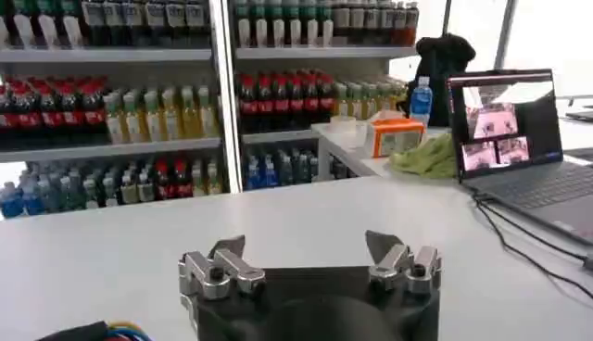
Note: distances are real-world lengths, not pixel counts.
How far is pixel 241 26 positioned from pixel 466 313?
1248 mm

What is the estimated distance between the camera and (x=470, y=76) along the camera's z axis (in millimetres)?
692

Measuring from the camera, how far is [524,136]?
2.423 ft

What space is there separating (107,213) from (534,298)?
2.220 feet

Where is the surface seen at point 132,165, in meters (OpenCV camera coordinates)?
(-0.777, -0.050, 1.415)

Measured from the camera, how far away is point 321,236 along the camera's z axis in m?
0.498

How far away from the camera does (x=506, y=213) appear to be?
567 mm

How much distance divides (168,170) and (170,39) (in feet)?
1.811

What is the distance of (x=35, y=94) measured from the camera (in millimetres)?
1145

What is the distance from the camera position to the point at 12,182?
1251mm

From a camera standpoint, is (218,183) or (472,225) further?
(218,183)

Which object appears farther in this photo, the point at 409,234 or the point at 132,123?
the point at 132,123

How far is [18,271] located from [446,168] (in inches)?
31.72

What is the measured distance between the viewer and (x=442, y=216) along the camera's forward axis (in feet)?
1.829

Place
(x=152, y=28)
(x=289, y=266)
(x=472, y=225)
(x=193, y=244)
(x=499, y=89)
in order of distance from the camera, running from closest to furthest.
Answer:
1. (x=289, y=266)
2. (x=193, y=244)
3. (x=472, y=225)
4. (x=499, y=89)
5. (x=152, y=28)

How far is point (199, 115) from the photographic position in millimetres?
1299

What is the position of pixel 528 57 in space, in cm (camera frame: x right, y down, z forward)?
(166.3, -85.9, 220.8)

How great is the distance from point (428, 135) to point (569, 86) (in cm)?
205.3

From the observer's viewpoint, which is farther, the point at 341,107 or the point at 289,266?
the point at 341,107

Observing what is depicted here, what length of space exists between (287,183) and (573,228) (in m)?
1.103

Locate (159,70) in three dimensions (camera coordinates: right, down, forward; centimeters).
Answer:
(-69.2, -51.7, 150.0)

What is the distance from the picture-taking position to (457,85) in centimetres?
68.2

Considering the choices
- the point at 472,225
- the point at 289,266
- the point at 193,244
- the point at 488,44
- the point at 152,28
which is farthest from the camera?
the point at 488,44
